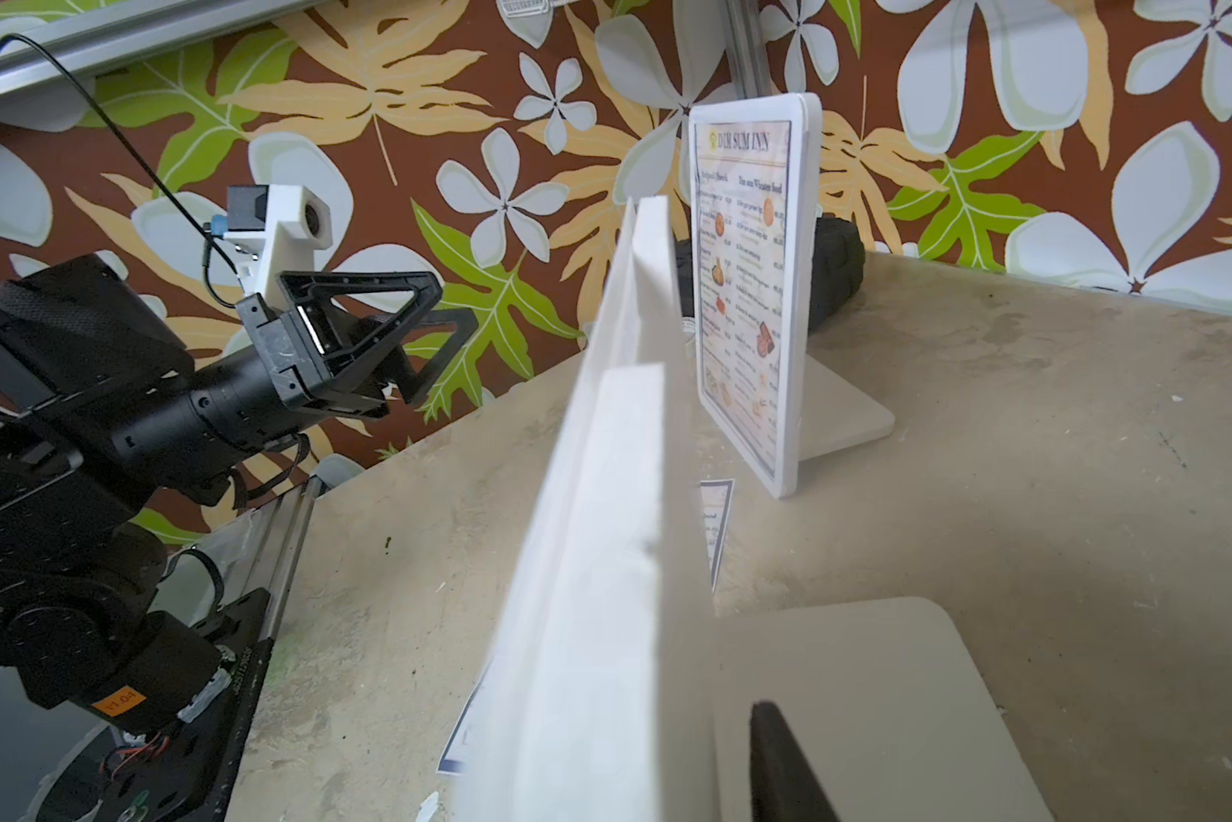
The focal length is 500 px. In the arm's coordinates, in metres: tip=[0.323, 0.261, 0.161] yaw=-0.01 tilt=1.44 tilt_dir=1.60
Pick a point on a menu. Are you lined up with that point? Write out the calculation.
Menu: pixel (740, 172)
Where the gripper would land, going straight down: below the image
Offset right in the image ~ 0.045 m
Offset up in the image ~ 0.290 m
Image right, in the arm's axes = (cos(yaw), sin(yaw)) = (cos(-0.01), sin(-0.01)) = (1.000, -0.010)
Image up, in the arm's axes = (-sin(yaw), cos(yaw)) = (0.010, 1.000)
Move = offset right * image right + offset up * image up = 0.045 * (1.000, -0.010) + 0.290 * (0.010, 1.000) = (0.048, 0.290) m
Target = tip + move = (0.323, 0.261) + (0.048, 0.290) = (0.371, 0.551) m
Length of the move = sqrt(0.048**2 + 0.290**2) = 0.294 m
Lined up (within 0.02 m)? 0.294 >= 0.02, so no
